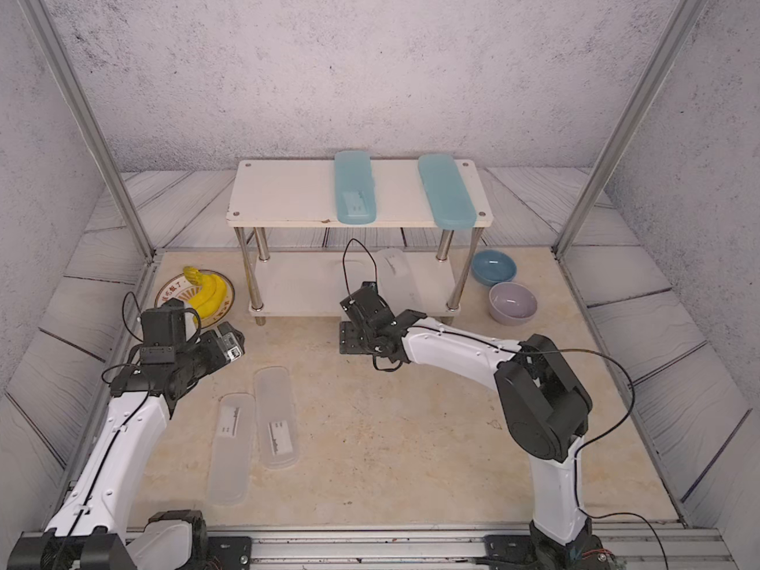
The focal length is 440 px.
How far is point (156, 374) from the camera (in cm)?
57.6
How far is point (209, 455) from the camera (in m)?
0.866
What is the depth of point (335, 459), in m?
0.864
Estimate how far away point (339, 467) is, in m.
0.855
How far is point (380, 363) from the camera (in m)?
1.005
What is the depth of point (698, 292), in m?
0.814
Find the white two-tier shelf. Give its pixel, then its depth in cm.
(297, 259), 112.7 cm
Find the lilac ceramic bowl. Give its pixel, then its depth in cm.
(510, 303), 108.1 cm
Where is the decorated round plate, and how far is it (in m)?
(177, 287), 1.145 m
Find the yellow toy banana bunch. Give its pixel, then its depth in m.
(209, 295), 1.065 m
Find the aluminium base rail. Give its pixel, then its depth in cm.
(668, 568), 72.1 cm
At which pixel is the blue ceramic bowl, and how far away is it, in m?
(490, 267), 1.169 m
